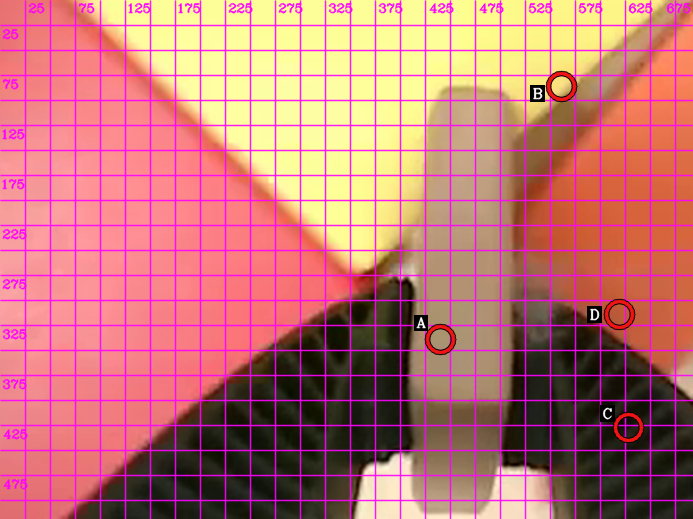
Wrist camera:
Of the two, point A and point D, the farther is point D.
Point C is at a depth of 104 millimeters.
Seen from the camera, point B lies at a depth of 124 millimeters.
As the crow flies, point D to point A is 33 millimeters.
